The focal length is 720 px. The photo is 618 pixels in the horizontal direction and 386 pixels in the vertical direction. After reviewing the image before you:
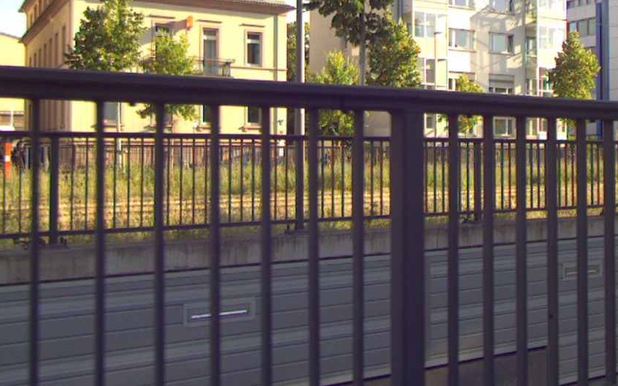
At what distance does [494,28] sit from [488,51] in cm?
185

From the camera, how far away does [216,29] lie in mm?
43096

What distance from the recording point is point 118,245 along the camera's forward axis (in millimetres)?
6735

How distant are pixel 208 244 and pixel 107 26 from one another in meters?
15.5

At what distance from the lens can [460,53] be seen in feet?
170

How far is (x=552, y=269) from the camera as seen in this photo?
9.31m

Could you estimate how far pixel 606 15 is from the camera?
76448 mm

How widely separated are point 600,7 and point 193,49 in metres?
53.2

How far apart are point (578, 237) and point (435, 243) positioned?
227 cm

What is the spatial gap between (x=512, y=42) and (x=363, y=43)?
47.5 metres

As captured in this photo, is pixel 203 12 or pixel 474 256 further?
pixel 203 12

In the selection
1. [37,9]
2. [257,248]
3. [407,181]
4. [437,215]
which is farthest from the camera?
[37,9]

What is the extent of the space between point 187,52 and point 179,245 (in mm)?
29441

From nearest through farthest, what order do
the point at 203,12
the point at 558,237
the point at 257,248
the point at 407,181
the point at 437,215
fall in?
the point at 407,181, the point at 257,248, the point at 558,237, the point at 437,215, the point at 203,12

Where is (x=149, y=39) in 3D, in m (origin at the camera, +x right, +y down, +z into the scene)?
(-9.09, -8.45, 41.30)

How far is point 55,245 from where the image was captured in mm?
6454

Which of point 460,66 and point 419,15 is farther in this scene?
point 419,15

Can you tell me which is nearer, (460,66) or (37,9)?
(460,66)

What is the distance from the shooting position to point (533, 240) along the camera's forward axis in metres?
9.14

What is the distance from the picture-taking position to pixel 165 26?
137 feet

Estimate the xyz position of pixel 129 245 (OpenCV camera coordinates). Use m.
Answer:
(-1.62, 0.44, 6.68)

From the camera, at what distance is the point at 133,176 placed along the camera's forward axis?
21.4 metres

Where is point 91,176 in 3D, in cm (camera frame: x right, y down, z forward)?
(-551, -42, 1868)
